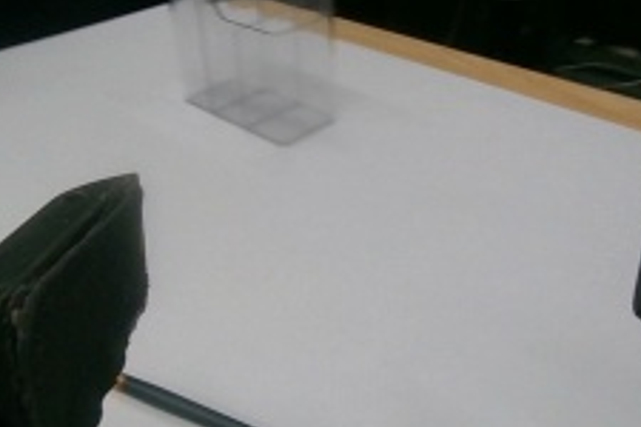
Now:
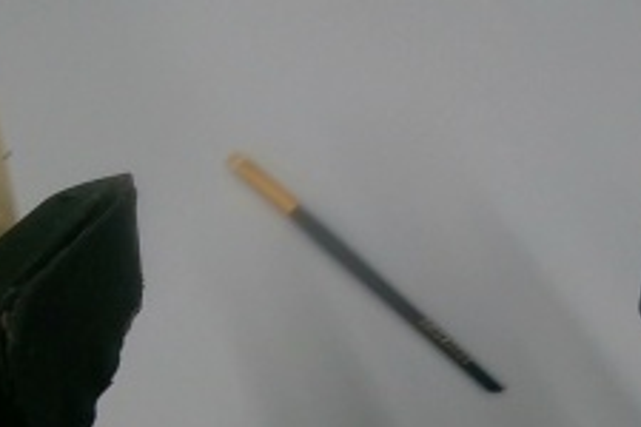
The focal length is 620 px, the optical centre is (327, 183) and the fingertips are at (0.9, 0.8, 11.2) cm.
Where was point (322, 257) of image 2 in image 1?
[157, 415]
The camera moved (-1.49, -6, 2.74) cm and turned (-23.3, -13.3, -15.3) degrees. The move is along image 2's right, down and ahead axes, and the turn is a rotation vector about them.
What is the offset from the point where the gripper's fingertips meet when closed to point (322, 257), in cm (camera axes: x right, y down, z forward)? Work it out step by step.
Match in image 1: (157, 415)
Lens distortion: small
With the camera's turn undone = (157, 415) rotated by (23.3, 13.3, 15.3) degrees = (292, 122)
Parallax in y = 122 - 257 = -135 px
Pixels from centre = 122 - 183 = -61 px
Depth = (focal length * move down - pixels from centre * move ahead) / parallax = (620 * (-6) - (-61) * 2.74) / (-135) = (-3720 - (-167.14)) / (-135) = -3552.86 / (-135) = 26.3 cm
Right of the camera = (x - centre x) * depth / focal length = (322 - 327) * 26.3 / 620 = -0.2 cm
Down from the camera = (y - centre y) * depth / focal length = (257 - 183) * 26.3 / 620 = 3.1 cm
Offset = (right, down, depth) - fingertips = (-0.2, 3.1, 26.3) - (0.9, 0.8, 11.2) = (-1.1, 2.3, 15.1) cm
Between the fingers? no
